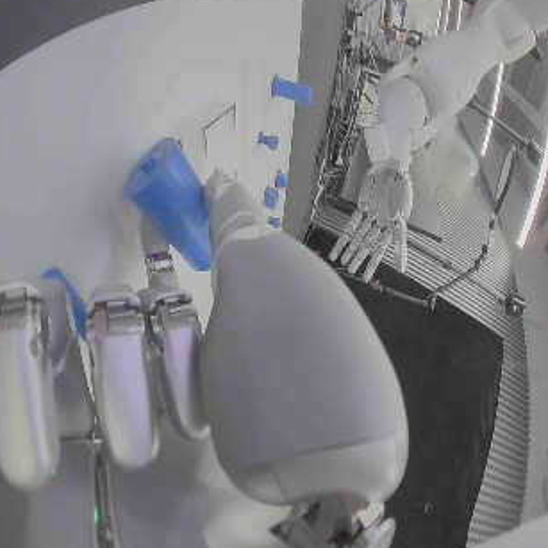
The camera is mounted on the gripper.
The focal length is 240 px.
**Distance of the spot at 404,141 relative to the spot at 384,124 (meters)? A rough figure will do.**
around 0.04 m

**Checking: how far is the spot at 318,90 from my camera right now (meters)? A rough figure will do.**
around 0.45 m

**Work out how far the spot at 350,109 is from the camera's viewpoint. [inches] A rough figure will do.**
around 29 in

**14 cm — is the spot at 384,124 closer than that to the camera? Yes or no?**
no

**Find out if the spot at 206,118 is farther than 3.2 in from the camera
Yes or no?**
yes

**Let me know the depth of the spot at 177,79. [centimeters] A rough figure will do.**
around 12 cm

